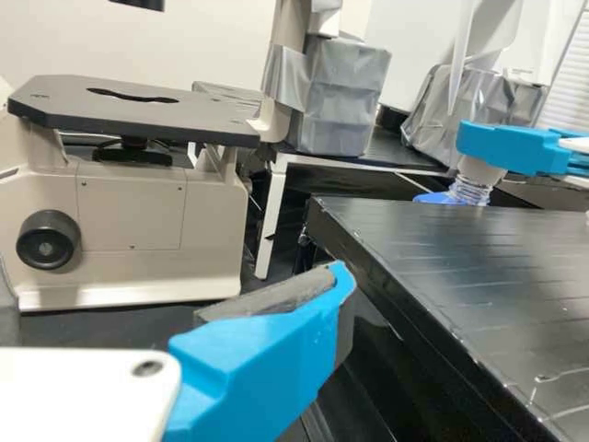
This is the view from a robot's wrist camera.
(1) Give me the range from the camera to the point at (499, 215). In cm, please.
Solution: About 34.3 cm.
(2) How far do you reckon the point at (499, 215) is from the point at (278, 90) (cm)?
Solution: About 22.9 cm.
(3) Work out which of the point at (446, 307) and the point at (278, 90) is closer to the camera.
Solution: The point at (446, 307).
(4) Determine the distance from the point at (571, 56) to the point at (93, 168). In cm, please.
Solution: About 52.5 cm.
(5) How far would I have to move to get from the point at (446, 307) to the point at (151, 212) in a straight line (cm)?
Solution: About 28.4 cm.
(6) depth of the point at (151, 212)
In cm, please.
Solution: About 37.8 cm.
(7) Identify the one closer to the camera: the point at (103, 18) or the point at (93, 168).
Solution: The point at (93, 168).
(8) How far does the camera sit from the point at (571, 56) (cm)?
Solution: About 46.2 cm.
